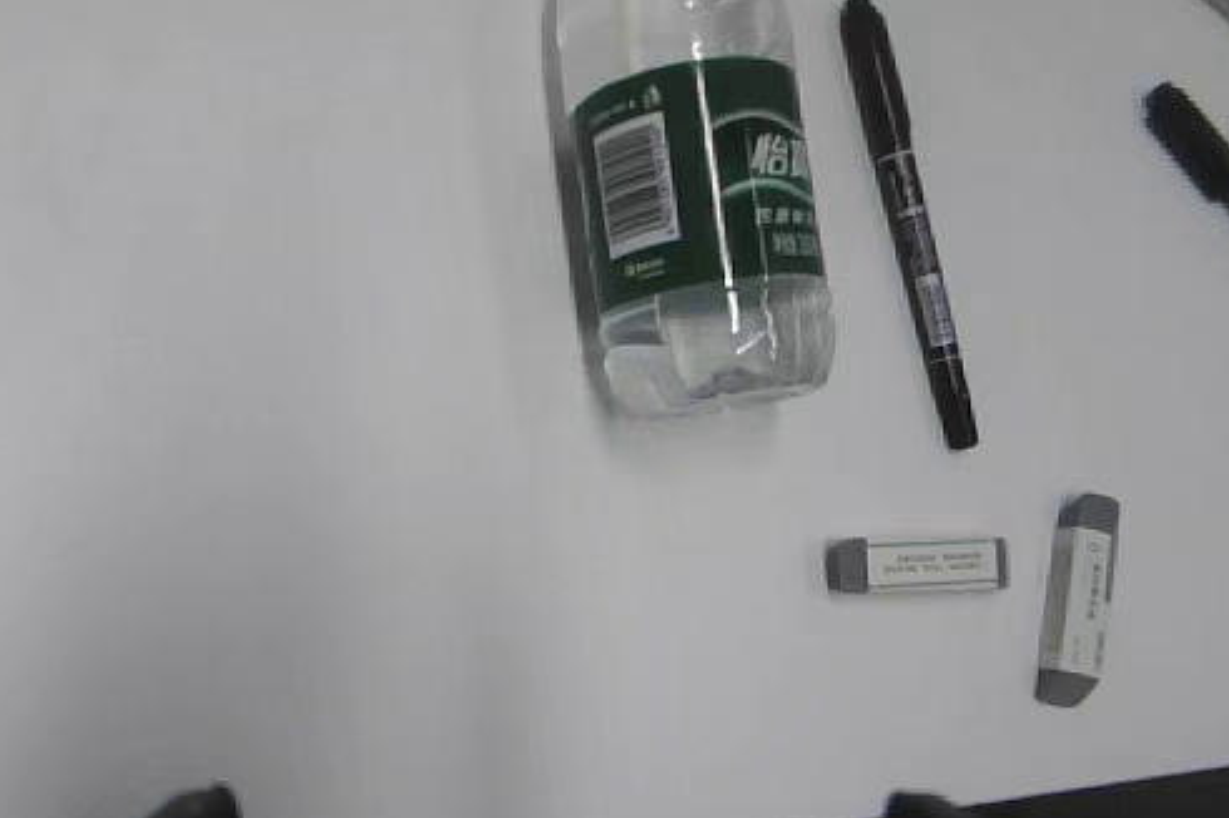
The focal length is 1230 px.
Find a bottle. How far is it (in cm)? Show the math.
Location: (675, 79)
Edge pixels: (585, 209), (808, 177)
Size in the image = √((808 − 585)² + (209 − 177)²) = 225 px
Physical size ≈ 5.4 cm
Depth = focal length × physical size ÷ size in the image = 1230 × 5.4 ÷ 225 = 29.5 cm
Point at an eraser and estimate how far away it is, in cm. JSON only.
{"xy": [861, 568], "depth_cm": 35.5}
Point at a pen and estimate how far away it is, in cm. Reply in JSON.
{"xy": [866, 41], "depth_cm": 36.5}
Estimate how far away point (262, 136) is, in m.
0.309
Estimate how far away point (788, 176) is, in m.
0.297
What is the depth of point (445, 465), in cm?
32.2
